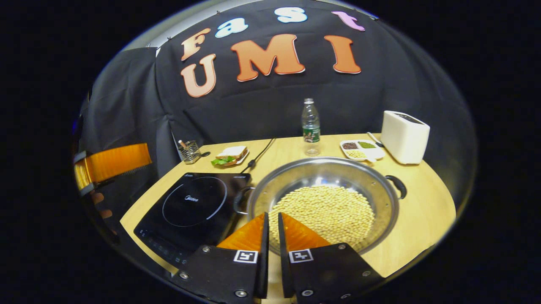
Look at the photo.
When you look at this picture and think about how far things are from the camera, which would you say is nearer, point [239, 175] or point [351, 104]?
point [239, 175]

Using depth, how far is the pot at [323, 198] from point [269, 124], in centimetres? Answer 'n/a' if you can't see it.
54.2

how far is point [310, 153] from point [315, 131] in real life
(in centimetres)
9.3

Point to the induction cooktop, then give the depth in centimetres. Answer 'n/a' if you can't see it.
[190, 207], 24.8 centimeters

